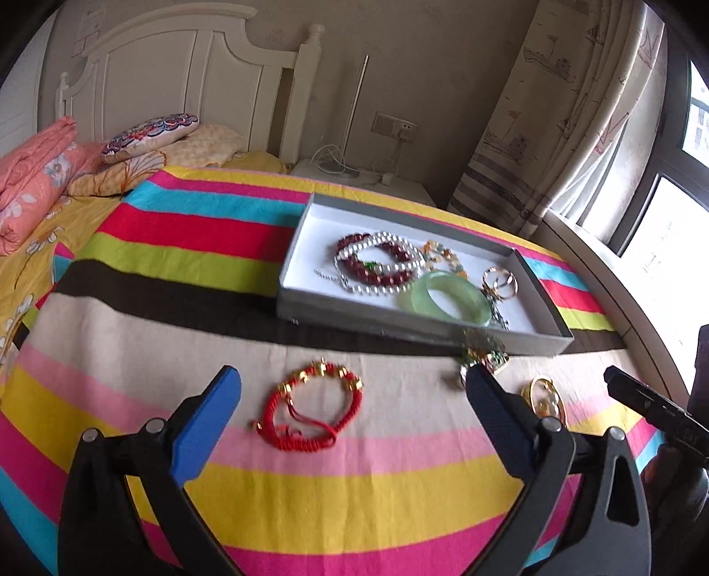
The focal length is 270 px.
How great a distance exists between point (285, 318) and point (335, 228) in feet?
0.48

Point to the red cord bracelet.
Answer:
[309, 405]

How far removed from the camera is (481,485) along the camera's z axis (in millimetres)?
127

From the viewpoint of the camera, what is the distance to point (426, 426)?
15.6 cm

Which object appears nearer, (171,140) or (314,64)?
(171,140)

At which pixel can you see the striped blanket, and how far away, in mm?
[133, 336], 144 mm

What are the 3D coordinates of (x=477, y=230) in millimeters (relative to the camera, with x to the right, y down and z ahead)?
(219, -106, 437)

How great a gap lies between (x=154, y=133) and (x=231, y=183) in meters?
0.58

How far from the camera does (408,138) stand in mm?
957

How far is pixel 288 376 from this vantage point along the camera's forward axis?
0.16m

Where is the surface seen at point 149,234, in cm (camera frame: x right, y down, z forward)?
(-21.5, -6.0, 22.6)

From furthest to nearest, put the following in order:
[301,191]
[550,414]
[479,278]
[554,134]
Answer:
[554,134] → [301,191] → [479,278] → [550,414]

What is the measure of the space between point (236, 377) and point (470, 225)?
1.479 feet

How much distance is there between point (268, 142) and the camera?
3.043ft

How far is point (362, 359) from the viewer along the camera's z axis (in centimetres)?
18.6

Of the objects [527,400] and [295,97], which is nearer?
[527,400]

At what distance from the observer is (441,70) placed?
0.76 meters

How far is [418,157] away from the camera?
3.303 feet

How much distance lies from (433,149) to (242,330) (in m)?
1.09
